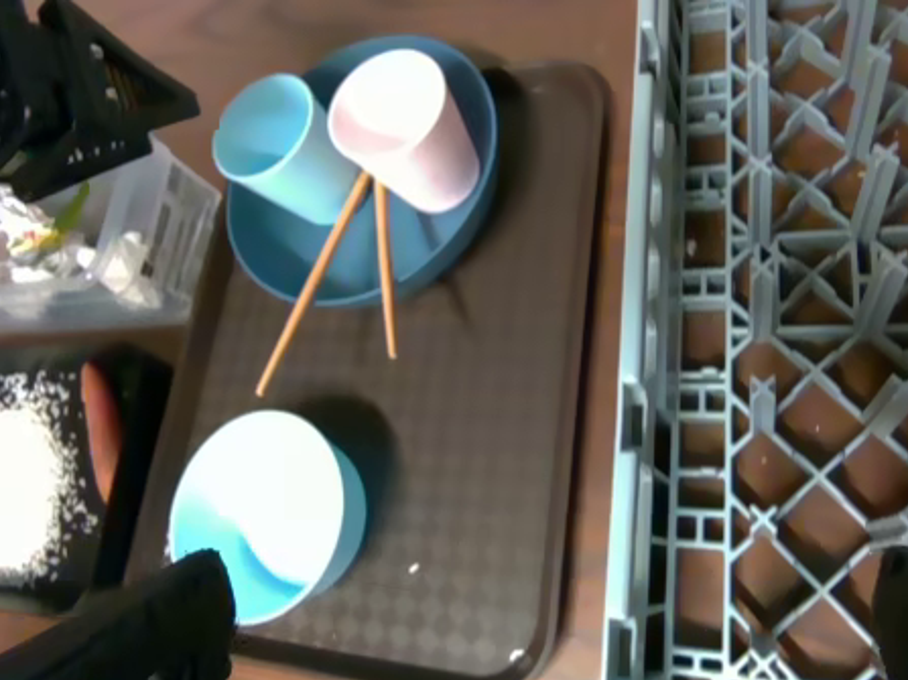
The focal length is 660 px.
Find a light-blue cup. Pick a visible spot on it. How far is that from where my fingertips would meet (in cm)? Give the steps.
Where the fingertips would meet: at (536, 604), depth ~ 9.5 cm
Light-blue cup: at (256, 134), depth ~ 43.6 cm
Ahead = object depth - fingertip depth = 43.6 - 9.5 = 34.1 cm
Right of the fingertips ~ -18.7 cm
Down from the fingertips ~ -18.6 cm
Straight-line distance = sqrt(ahead**2 + right**2 + down**2) = sqrt(34.1**2 + (-18.7)**2 + (-18.6)**2) = 43.1 cm
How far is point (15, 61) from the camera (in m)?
0.279
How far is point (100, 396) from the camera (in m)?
0.486
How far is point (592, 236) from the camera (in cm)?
41.1
